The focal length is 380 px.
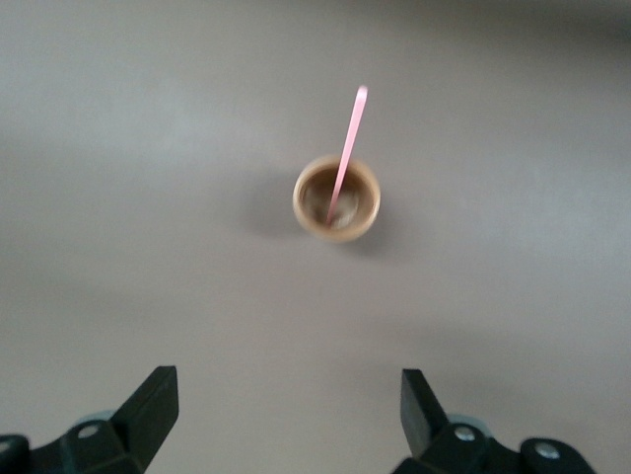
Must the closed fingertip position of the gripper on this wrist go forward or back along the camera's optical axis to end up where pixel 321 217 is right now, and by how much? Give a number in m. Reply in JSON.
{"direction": "forward", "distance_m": 0.319}

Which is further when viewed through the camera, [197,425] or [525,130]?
[197,425]

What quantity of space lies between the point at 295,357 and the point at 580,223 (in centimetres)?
41.3

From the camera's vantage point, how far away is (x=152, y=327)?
50.9 cm

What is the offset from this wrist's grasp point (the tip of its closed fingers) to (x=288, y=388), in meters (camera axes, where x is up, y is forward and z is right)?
(-0.143, 0.351, -0.029)

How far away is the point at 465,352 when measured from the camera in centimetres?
50.8

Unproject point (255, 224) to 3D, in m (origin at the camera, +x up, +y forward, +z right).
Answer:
(0.018, 0.497, -0.081)

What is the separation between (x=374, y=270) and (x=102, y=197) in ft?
1.21

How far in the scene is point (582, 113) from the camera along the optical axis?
1.579ft

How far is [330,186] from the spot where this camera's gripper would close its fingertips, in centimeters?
33.3

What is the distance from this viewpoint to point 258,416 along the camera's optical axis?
0.52 metres

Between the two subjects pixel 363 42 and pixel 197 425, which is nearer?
pixel 363 42

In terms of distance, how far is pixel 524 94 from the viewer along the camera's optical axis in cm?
48.0

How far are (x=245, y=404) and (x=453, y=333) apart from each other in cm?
29.5

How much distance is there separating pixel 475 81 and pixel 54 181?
55.8 cm

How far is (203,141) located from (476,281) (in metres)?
0.40

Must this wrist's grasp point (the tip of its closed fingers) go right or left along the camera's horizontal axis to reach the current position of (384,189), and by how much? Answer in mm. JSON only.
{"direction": "right", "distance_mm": 96}

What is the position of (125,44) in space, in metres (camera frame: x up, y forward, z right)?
(0.246, 0.480, -0.244)

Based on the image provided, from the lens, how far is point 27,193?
497 mm

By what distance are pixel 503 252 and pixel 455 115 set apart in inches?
7.39

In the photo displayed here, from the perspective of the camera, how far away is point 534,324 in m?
0.50

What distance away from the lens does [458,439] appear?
10.1cm

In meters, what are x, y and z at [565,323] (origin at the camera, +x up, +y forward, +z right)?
(-0.113, 0.503, 0.329)

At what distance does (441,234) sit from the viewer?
1.626 feet

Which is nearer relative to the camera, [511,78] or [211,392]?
[511,78]
